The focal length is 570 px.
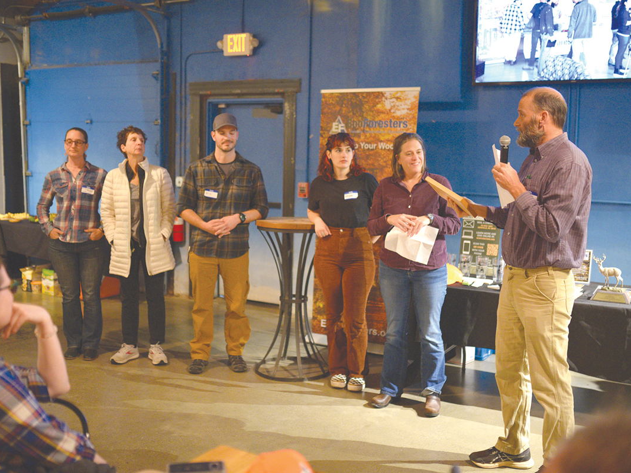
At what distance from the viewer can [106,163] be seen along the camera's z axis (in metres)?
6.75

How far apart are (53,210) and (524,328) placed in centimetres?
643

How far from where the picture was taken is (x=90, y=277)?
4.22 meters

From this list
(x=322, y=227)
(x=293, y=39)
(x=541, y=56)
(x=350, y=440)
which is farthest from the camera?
(x=293, y=39)

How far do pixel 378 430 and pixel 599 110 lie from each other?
281cm

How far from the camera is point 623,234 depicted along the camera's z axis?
414cm

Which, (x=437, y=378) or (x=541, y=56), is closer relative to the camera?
(x=437, y=378)

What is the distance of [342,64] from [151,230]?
97.8 inches

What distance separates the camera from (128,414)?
129 inches

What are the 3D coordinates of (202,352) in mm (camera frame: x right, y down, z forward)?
(-811, 830, 4043)

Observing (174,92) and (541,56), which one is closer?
(541,56)

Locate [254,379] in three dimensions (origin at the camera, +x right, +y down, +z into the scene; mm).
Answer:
(-420, 988, 3887)

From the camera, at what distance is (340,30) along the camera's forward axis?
5317 millimetres

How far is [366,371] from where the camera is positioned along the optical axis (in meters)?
4.00

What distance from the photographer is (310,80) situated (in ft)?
18.1

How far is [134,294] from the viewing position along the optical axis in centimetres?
421

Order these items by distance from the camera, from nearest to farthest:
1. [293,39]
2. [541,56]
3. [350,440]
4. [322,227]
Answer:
1. [350,440]
2. [322,227]
3. [541,56]
4. [293,39]

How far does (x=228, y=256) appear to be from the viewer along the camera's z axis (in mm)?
3927

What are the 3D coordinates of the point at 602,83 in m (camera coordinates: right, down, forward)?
(2.06, -1.10, 4.11)

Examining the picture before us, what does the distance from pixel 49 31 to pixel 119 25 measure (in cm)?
121

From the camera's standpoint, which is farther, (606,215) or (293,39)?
(293,39)

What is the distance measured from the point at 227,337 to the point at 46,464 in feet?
9.20

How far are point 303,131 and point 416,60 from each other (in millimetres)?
1442
